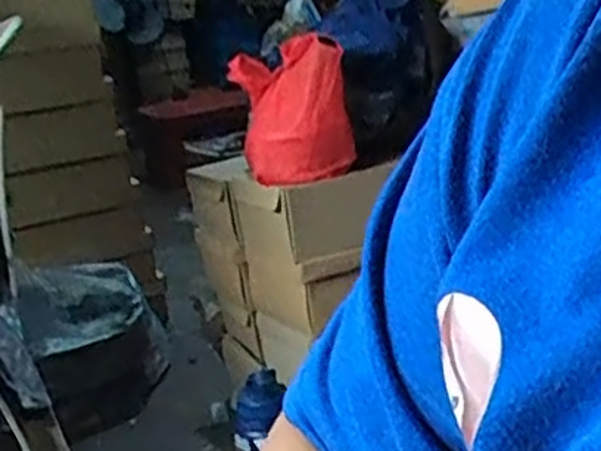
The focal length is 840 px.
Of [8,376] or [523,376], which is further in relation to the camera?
[8,376]

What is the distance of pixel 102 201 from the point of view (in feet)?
6.875

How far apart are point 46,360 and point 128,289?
0.215 metres

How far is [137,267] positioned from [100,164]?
28.6cm

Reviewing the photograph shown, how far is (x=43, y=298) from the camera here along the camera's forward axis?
1.657 m

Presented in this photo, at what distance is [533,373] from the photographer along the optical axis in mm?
189

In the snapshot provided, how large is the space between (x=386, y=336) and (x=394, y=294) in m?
0.016

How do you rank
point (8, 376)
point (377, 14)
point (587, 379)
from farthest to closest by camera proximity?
1. point (377, 14)
2. point (8, 376)
3. point (587, 379)

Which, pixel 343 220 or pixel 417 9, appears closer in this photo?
pixel 343 220

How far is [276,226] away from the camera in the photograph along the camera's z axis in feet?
3.846

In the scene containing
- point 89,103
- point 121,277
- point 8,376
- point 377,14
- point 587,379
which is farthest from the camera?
point 89,103

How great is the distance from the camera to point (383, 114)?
117.2 centimetres

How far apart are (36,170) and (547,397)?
1698 mm

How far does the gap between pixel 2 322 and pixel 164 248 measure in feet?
3.886

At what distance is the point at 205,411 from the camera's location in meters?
1.628

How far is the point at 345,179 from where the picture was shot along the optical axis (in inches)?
43.53

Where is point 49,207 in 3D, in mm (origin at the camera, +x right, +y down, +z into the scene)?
(-539, -40, 1841)

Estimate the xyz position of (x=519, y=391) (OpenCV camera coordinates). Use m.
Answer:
(0.050, 0.038, 0.190)

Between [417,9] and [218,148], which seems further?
[218,148]

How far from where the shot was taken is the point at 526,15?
9.04 inches

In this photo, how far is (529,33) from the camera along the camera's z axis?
8.83 inches

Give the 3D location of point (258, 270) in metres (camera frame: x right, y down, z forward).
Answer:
(-0.060, 0.065, 1.215)
